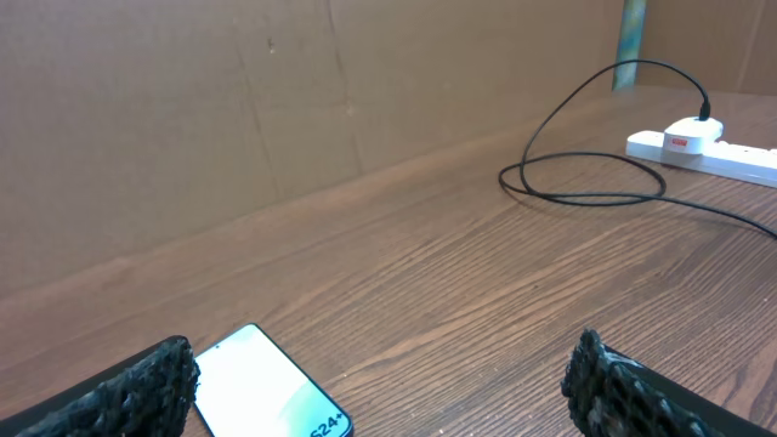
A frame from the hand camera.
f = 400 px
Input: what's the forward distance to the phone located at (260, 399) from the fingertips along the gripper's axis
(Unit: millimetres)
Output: 134 millimetres
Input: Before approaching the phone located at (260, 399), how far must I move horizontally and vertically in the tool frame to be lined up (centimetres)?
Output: Left by 9.6 centimetres, down by 17.9 centimetres
